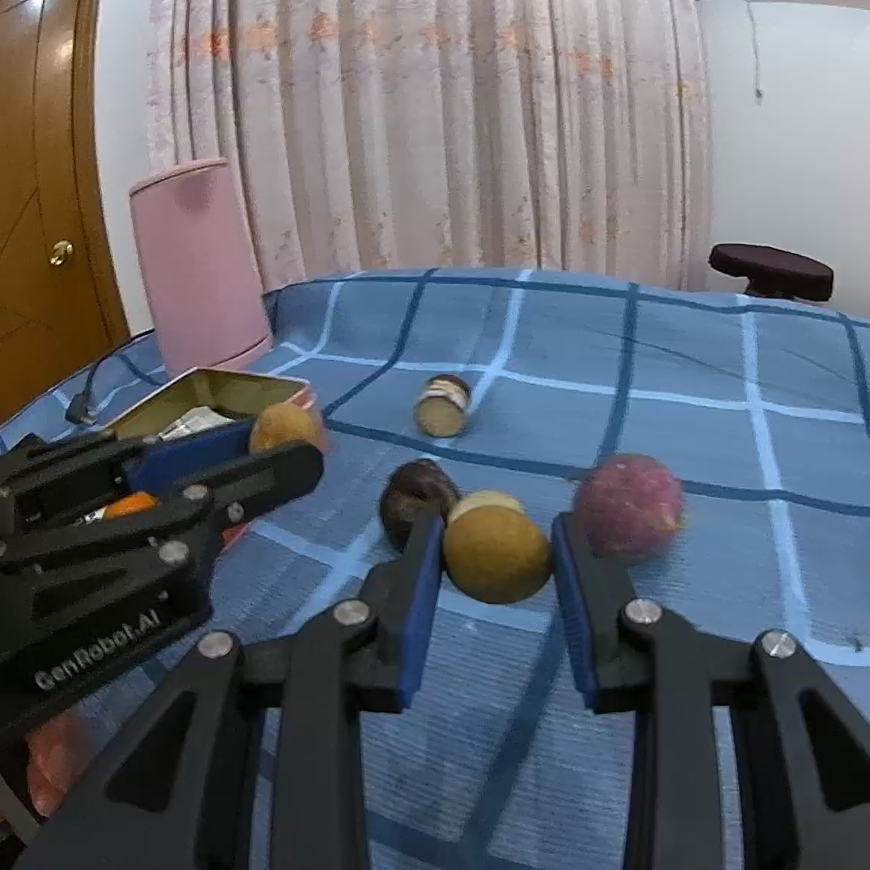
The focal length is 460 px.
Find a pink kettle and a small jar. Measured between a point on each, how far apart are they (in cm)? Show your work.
Pink kettle: pixel (199, 266), depth: about 36.9 cm
Small jar: pixel (442, 404), depth: about 29.2 cm
Gap in the image plane: about 29.6 cm
Depth gap = 36.9 - 29.2 = 7.7 cm
Total distance = sqrt(gap in the image plane^2 + depth gap^2) = sqrt(29.6^2 + 7.7^2) = 30.6 cm
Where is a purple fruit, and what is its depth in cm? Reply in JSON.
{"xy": [628, 506], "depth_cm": 17.8}
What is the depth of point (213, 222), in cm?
36.5
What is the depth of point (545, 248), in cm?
152.0
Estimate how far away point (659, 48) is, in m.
1.497
